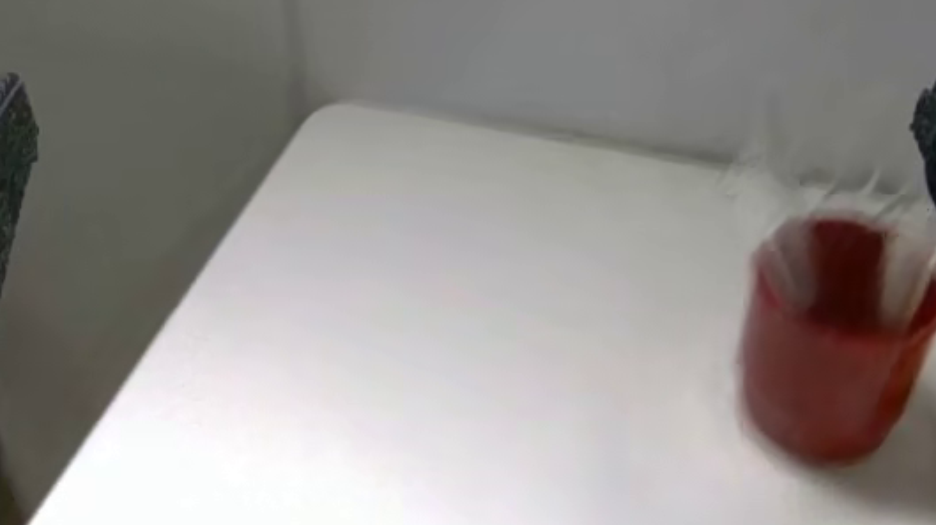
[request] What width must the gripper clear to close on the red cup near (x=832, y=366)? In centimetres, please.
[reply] around 7 cm
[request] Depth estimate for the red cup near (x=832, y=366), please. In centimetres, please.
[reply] around 47 cm
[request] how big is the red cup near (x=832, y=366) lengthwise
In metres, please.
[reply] around 0.11 m
